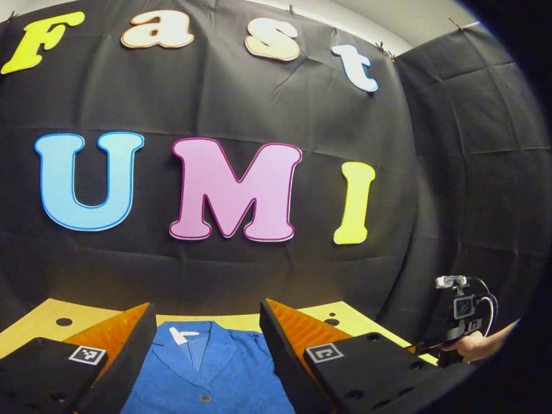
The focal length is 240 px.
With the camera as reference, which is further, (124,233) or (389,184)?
(389,184)

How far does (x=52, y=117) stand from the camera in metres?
0.415

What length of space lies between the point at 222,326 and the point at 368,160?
78.0 centimetres

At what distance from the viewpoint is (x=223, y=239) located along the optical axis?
65.1 centimetres

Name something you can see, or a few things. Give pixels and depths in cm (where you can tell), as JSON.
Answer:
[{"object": "yellow wooden table", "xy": [46, 329], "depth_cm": 32.1}, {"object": "blue button-up shirt", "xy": [205, 388]}]

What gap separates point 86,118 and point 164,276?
59.6cm

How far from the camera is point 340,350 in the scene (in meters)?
0.078

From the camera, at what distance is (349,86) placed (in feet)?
2.455

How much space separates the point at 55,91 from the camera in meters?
0.398

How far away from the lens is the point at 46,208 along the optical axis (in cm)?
44.6

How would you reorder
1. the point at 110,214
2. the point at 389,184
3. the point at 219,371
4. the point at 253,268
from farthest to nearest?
1. the point at 389,184
2. the point at 253,268
3. the point at 110,214
4. the point at 219,371

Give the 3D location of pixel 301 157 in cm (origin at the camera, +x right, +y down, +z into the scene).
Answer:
(8.3, -16.4, 69.6)

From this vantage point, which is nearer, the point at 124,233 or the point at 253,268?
the point at 124,233

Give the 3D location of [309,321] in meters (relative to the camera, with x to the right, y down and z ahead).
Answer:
(0.024, 0.073, 0.121)

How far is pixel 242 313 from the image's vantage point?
699 mm

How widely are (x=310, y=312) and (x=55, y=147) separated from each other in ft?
3.372

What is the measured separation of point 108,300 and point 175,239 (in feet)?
1.145

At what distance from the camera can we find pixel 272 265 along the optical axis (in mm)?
701
